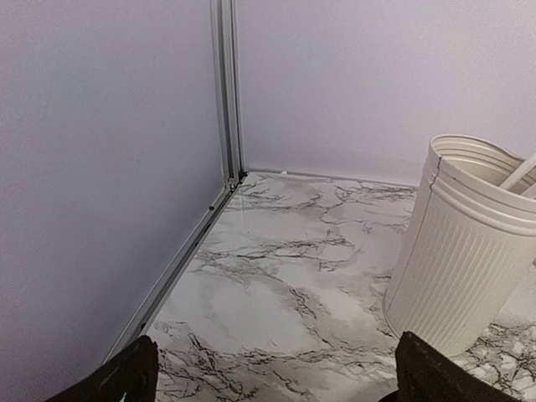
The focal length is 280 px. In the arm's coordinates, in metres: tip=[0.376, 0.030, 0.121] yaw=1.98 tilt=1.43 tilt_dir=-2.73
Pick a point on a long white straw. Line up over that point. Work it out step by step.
Long white straw: pixel (517, 175)
Going straight down, the gripper lands: below the picture
Error right in the picture ~ 0.184 m
Error up in the picture ~ 0.095 m
Picture right, in the arm's axes = (cos(yaw), sin(yaw)) = (cos(1.98), sin(1.98)) = (-0.398, 0.917)
Picture up, in the arm's axes = (-sin(yaw), cos(yaw)) = (-0.917, -0.398)
Move = error right * picture right + error up * picture up = 0.184 * (-0.398, 0.917) + 0.095 * (-0.917, -0.398) = (-0.160, 0.131) m
Goal = tip + move = (0.376, 0.030) + (-0.160, 0.131) = (0.216, 0.161) m
Length of the move = sqrt((-0.160)**2 + 0.131**2) = 0.207 m
Lined up to begin with (within 0.02 m)? 0.207 >= 0.02, so no
